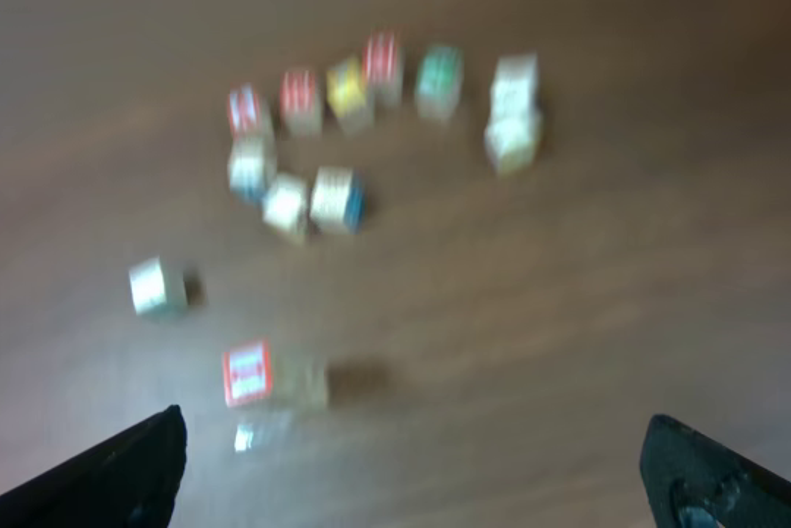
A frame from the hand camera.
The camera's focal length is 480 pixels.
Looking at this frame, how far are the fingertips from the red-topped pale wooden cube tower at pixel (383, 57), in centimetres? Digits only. 39.5
